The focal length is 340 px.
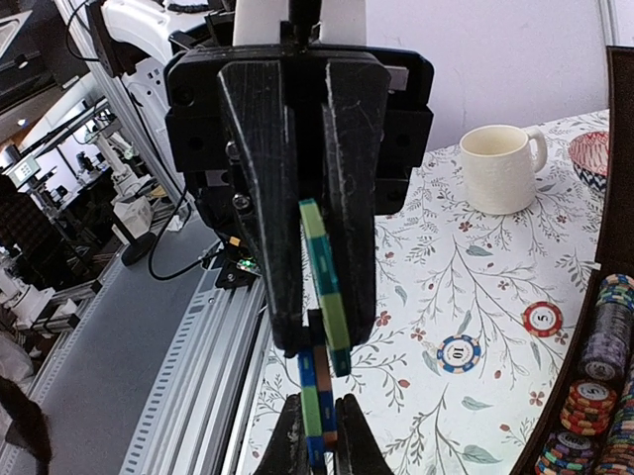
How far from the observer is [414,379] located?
0.277 meters

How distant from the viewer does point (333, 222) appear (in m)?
0.074

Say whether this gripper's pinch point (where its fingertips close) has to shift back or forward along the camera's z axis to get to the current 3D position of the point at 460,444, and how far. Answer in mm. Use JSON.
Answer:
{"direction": "forward", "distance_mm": 119}

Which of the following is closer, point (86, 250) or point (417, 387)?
point (417, 387)

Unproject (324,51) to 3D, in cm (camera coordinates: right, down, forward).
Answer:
(0.2, -6.2, 10.3)

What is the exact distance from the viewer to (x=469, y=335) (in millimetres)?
287

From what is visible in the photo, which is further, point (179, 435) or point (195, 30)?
point (179, 435)

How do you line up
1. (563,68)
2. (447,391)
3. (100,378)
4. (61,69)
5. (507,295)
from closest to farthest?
(447,391)
(507,295)
(100,378)
(563,68)
(61,69)

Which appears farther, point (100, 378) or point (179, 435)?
point (100, 378)

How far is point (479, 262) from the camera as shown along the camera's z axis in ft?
1.139

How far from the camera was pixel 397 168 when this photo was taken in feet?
0.446

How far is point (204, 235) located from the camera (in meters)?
0.678

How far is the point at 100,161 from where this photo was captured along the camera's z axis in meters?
3.340

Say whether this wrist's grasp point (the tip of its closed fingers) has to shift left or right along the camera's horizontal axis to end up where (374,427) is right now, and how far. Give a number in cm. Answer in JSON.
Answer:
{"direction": "right", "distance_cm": 4.6}

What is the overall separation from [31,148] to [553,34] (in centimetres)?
430.3

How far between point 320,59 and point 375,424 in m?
0.276

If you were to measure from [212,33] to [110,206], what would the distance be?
0.716 m

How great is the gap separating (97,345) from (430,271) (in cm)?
59.3

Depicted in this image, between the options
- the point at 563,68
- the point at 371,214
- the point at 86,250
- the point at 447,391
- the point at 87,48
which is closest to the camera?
the point at 371,214

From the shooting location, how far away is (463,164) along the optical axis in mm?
395

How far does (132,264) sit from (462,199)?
0.727 metres

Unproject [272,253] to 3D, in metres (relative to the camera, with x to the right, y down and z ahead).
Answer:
(-0.009, 0.004, 0.068)

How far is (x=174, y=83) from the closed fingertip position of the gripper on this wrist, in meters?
0.112

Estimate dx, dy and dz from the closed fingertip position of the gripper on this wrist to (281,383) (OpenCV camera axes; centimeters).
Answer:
(-4.0, 10.3, 23.5)

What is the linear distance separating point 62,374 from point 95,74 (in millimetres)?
639

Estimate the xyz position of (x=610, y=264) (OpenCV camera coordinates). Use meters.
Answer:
(0.263, 0.027, 0.225)

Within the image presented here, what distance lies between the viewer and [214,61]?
0.093 metres
